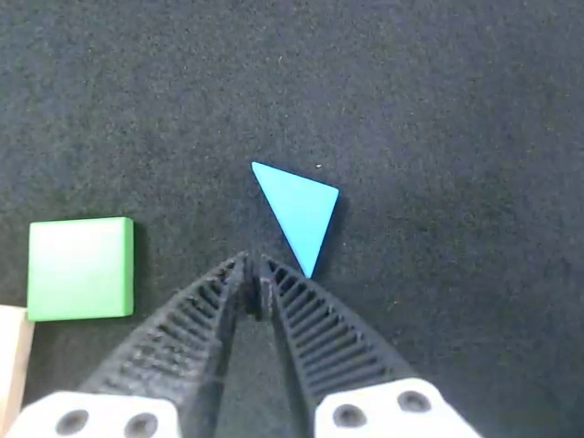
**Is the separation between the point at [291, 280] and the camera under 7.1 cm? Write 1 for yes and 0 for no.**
0

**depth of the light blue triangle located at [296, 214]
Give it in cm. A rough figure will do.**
Looks like 15 cm.

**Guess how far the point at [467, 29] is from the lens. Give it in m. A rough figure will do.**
The point at [467, 29] sits about 0.17 m away.

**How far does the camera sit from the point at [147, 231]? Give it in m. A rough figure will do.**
About 0.16 m from the camera.

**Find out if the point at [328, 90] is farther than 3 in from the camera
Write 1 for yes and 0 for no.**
1

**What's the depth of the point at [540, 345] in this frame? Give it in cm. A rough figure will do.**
Close to 15 cm.

